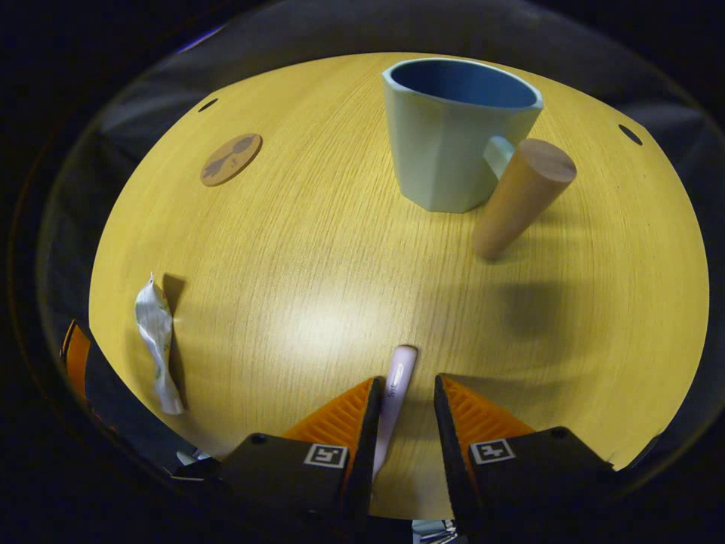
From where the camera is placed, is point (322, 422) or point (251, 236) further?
point (251, 236)

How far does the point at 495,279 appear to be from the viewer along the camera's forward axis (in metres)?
0.136

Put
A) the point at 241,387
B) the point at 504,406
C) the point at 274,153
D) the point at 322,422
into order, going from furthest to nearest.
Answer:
the point at 274,153
the point at 241,387
the point at 504,406
the point at 322,422

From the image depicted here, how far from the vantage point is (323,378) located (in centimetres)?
14.4

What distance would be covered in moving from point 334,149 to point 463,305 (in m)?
0.178

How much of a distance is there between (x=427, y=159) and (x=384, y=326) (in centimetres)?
11.1

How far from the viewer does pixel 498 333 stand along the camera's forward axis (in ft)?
0.419

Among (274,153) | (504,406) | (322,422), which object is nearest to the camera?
(322,422)

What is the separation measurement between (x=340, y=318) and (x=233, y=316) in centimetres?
9.0

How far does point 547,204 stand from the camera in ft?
0.214

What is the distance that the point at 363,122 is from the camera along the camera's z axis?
195mm

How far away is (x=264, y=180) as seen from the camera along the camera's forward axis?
0.196 metres

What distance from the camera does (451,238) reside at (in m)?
0.150

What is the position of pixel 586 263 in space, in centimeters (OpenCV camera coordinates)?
(16.3, -0.9, 12.2)

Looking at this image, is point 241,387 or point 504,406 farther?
point 241,387

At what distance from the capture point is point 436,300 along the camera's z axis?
14.1 cm

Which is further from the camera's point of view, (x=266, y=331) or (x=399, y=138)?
(x=266, y=331)

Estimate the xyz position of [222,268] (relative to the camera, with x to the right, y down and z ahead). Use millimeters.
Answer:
(-120, -4, 181)

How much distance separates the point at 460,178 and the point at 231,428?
275 millimetres

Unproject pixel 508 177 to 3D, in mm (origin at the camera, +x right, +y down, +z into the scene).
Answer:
(49, -38, 67)

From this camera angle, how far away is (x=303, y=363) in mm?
149

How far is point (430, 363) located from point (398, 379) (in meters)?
0.023

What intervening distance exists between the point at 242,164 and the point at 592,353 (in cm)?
36.2
